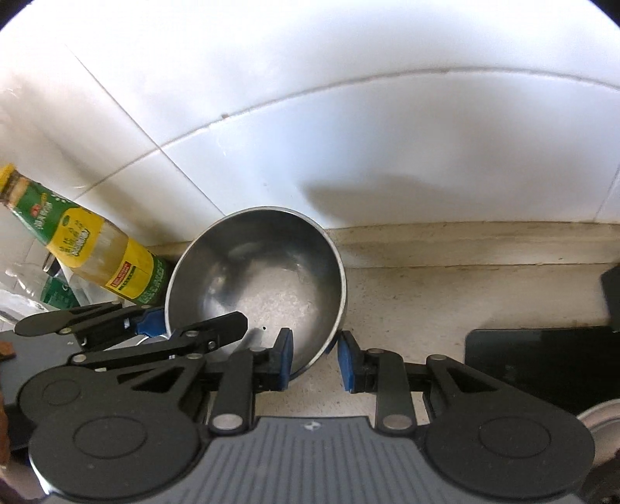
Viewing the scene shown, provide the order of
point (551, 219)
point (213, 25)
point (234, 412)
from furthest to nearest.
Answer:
point (551, 219), point (213, 25), point (234, 412)

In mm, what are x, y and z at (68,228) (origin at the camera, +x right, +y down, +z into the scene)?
(-211, -33, 188)

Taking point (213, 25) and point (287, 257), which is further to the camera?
point (287, 257)

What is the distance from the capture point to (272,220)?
14.6 centimetres

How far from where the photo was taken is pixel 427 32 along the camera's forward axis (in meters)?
0.084

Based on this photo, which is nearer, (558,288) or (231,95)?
(231,95)

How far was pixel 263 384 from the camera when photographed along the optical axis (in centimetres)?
8.9

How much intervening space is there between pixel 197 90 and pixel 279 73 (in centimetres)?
5.0

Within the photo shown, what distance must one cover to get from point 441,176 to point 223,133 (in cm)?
13.4

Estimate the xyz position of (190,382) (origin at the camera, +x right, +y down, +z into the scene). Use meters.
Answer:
(-0.032, 0.032, 0.070)

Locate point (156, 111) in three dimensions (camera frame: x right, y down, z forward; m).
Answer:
(-0.096, -0.097, 0.146)

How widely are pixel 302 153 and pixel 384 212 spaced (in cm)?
7.3

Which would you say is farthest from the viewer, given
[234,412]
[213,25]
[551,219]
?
[551,219]

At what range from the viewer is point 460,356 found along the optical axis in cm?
18.3

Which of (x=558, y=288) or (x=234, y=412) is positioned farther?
(x=558, y=288)

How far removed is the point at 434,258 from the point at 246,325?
5.88 inches

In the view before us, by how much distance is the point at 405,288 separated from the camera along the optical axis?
0.740 feet

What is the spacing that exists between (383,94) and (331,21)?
4.4cm

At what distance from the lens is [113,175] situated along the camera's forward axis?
0.209m

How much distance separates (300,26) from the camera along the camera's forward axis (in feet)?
0.308

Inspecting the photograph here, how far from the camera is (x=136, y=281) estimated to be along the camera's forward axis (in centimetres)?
25.9

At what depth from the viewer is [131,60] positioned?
11.1 centimetres

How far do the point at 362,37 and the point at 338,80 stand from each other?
27mm
